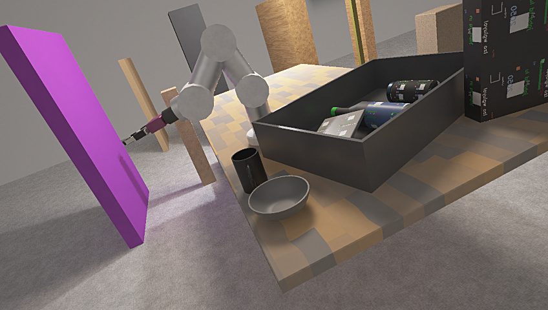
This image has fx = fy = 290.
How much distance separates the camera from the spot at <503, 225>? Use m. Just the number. 1.277
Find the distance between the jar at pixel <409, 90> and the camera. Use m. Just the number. 0.899
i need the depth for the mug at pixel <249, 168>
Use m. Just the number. 0.690
